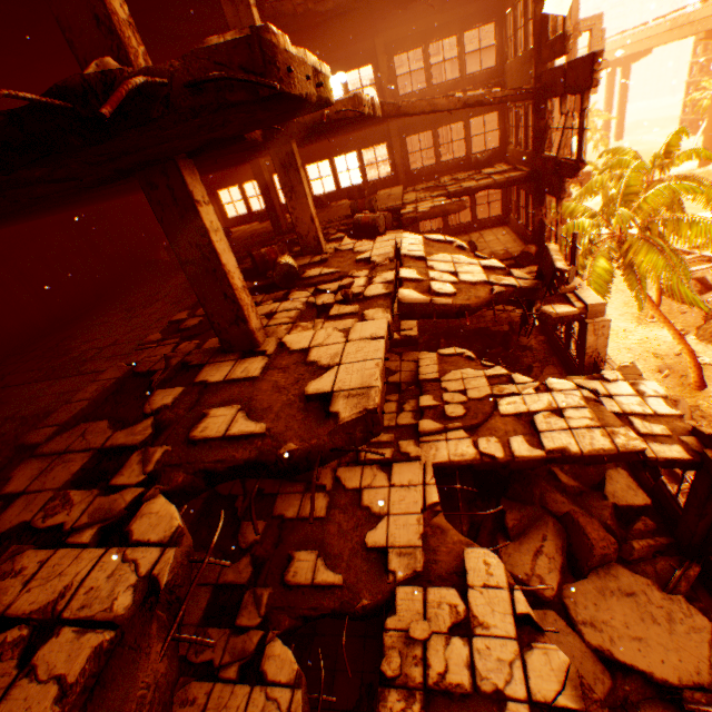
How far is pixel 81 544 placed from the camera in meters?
3.12

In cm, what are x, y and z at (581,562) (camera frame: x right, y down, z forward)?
(420, 385, 664)

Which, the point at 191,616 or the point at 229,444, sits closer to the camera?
the point at 229,444

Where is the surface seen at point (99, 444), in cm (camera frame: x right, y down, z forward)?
(-307, 106, 426)

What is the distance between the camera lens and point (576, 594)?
20.9 feet

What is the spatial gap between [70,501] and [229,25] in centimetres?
909

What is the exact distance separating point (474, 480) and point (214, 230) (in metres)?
7.63

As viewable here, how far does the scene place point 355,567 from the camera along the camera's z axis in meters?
5.49

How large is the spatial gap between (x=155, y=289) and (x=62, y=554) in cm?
974

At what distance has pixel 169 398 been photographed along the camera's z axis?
4.79m

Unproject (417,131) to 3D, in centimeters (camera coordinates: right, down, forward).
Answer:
(283, -1027, 1631)

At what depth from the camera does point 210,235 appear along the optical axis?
4648mm

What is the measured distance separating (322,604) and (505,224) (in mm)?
18137

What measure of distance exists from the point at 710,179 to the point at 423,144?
54.7 m

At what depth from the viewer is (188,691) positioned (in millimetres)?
4637

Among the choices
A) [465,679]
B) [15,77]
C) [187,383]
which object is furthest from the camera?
[15,77]

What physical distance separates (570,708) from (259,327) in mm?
5868

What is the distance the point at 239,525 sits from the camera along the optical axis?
21.9 feet

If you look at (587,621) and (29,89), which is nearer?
(587,621)

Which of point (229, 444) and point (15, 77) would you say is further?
point (15, 77)

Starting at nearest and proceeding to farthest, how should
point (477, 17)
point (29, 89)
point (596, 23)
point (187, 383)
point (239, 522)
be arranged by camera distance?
point (187, 383) → point (239, 522) → point (29, 89) → point (477, 17) → point (596, 23)

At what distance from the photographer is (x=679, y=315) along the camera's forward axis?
2409cm

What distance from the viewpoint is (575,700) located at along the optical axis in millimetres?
3740
